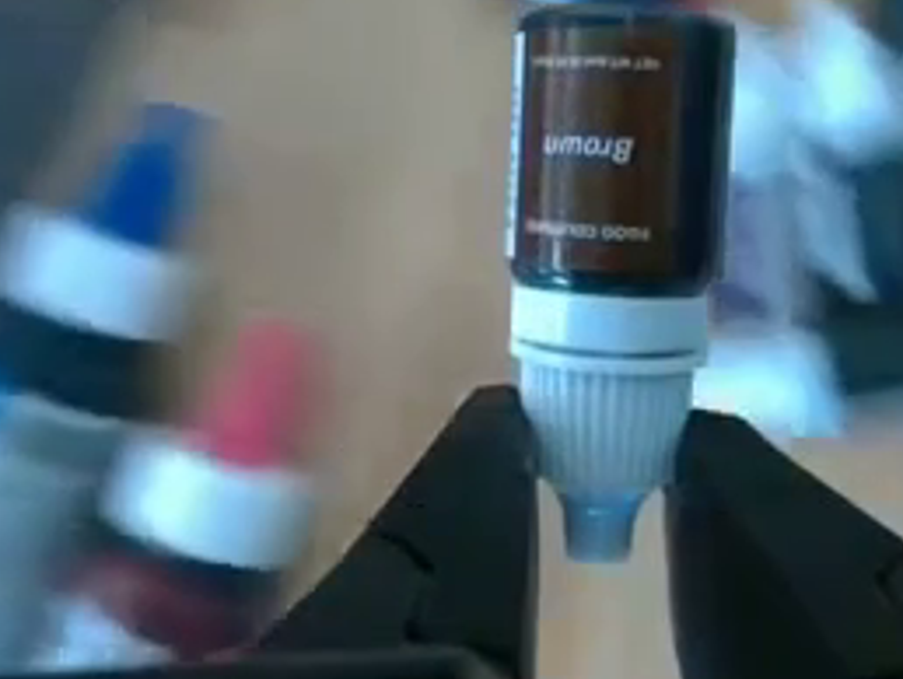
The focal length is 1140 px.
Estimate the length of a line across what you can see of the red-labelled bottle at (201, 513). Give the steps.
Real size: about 3.6 cm
Endpoints: (112, 474), (298, 556)
Size in pixels = sqrt((298 - 112)^2 + (556 - 474)^2) = 203 px
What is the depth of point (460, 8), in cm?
20.6
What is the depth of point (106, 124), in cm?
21.8
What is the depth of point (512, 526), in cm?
7.7
